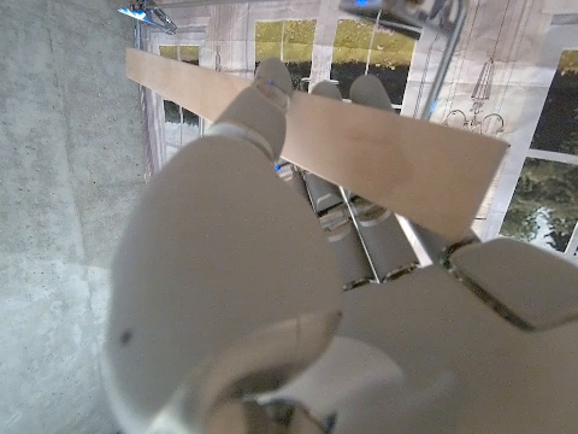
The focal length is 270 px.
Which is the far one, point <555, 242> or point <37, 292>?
point <37, 292>
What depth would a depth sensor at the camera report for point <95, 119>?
87.0 cm
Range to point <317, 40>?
52.2 cm
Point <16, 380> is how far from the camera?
90.0 cm
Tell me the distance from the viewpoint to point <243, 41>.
62.2 cm
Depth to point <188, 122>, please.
79.2 cm
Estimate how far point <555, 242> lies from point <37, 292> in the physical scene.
127.4 cm
